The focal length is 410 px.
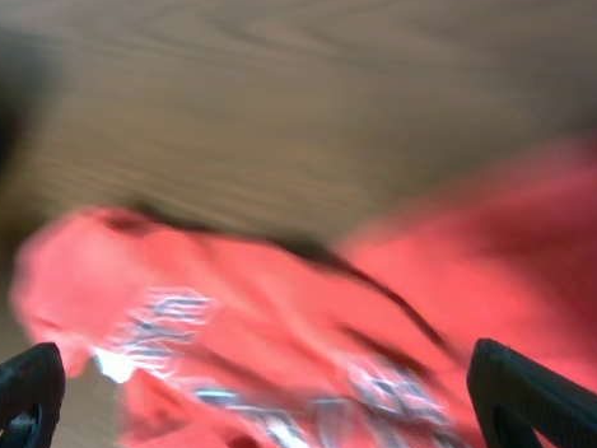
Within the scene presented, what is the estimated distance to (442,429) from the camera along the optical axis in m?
0.263

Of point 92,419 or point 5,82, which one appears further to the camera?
point 5,82

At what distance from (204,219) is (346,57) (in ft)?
0.615

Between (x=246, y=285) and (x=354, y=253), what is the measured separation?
0.083m

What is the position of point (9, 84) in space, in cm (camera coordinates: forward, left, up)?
(45.7, 34.2, 16.5)

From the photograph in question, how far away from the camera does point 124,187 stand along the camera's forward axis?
1.226ft

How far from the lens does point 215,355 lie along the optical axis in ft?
0.976

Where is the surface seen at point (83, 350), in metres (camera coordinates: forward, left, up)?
(0.318, 0.174, -0.102)

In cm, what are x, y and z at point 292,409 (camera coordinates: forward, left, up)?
(28.2, 0.5, -12.7)

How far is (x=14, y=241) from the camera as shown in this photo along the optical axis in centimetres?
38.2

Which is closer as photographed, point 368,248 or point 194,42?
point 368,248

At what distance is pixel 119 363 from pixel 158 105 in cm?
24.2

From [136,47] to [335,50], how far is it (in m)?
0.216

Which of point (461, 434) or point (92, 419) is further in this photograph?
point (92, 419)

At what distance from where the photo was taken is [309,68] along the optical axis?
370mm

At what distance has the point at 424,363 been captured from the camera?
276mm

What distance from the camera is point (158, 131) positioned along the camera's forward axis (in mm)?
385

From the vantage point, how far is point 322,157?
339 mm

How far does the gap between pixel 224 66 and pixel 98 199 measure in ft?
0.573

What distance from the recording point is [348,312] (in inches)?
11.61

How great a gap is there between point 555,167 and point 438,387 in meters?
0.171

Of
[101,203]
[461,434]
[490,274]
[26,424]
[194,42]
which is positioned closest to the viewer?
[26,424]

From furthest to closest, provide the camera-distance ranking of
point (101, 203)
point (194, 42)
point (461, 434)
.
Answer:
point (194, 42)
point (101, 203)
point (461, 434)
